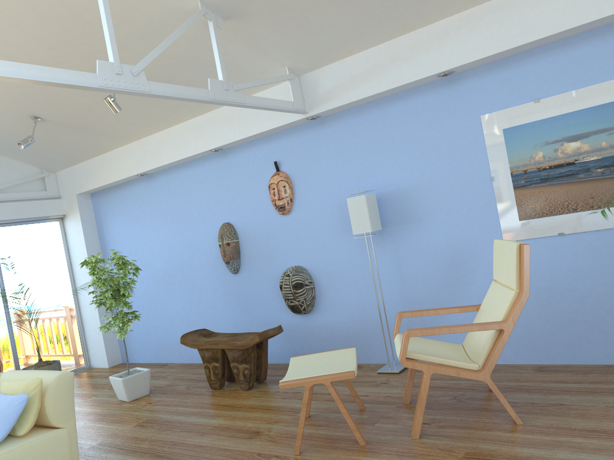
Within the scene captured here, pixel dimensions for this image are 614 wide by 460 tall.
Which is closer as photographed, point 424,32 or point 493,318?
point 493,318

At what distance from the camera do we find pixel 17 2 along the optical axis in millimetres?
3752

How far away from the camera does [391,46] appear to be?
13.1ft

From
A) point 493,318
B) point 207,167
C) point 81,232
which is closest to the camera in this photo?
point 493,318

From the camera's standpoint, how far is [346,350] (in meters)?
3.55

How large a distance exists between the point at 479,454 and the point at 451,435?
0.94 ft

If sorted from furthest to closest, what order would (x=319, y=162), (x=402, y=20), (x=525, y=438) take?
(x=319, y=162)
(x=402, y=20)
(x=525, y=438)

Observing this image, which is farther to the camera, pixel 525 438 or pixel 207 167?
pixel 207 167

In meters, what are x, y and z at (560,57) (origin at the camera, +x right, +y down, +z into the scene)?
(1.69, -1.15, 3.54)

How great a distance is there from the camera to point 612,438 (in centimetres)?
259

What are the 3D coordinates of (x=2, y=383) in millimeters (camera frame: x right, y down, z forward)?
(-2054, 1036, 3583)

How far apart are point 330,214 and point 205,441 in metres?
2.14

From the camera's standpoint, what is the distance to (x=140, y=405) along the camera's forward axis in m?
4.70

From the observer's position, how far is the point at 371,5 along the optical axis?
365 cm

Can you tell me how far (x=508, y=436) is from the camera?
2.81 meters

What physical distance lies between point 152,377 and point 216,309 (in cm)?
99

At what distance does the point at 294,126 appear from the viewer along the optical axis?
15.8ft

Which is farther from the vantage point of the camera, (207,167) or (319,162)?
(207,167)

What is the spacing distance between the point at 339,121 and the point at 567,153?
71.7 inches

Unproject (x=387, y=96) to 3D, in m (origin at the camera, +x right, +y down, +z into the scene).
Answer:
(0.65, -1.08, 4.28)

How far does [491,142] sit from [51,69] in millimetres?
2880

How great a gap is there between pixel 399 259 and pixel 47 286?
4.58 m

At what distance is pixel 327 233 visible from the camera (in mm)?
4766
